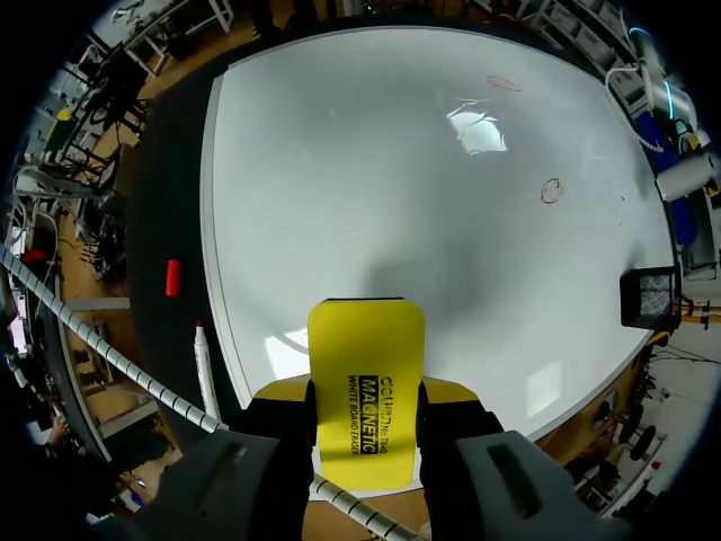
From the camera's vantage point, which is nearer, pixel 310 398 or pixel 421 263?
pixel 310 398

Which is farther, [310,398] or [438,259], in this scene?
[438,259]

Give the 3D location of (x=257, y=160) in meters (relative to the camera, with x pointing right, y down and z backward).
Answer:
(-0.105, -0.111, -0.193)

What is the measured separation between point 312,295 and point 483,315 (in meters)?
0.143

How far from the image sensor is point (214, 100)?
20.1 cm

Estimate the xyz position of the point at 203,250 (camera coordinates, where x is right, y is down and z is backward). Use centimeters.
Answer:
(-15.8, -2.4, -19.1)

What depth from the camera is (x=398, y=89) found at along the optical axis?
0.195 meters

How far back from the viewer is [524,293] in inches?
7.20

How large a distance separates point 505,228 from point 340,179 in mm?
152

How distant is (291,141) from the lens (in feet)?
0.634

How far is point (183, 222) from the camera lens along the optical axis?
7.72 inches

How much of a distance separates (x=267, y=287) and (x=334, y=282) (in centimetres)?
5.7

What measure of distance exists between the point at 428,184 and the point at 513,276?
0.365 feet

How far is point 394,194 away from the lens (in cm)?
18.8

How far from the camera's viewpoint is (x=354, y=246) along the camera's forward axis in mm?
187

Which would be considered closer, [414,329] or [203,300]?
[414,329]

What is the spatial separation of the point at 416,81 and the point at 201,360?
0.369 m

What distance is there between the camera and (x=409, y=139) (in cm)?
19.1

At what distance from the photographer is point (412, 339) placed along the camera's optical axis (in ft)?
0.300

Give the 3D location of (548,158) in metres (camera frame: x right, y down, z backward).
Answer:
(0.209, -0.135, -0.189)

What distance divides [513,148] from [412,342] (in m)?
0.233
